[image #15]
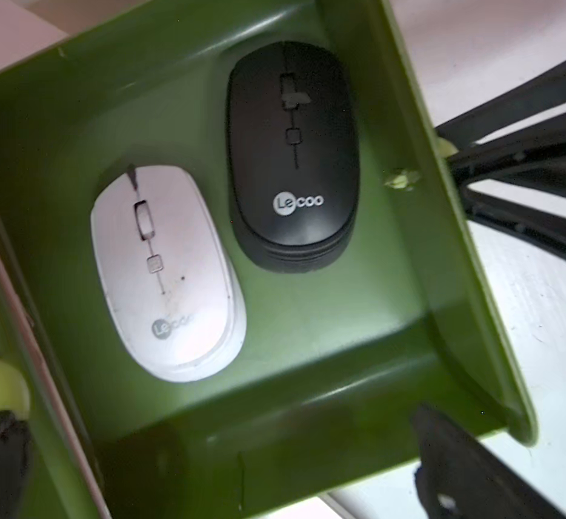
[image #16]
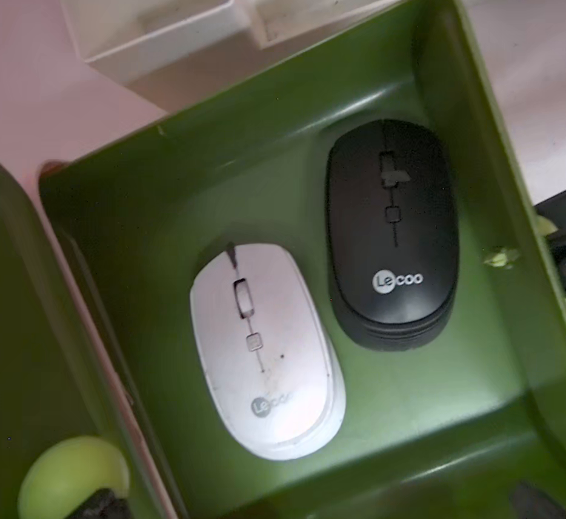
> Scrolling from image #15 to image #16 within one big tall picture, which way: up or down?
up
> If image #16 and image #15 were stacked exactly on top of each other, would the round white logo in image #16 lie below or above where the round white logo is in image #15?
below
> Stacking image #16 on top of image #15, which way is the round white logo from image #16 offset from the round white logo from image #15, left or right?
right
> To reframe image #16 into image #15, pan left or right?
right
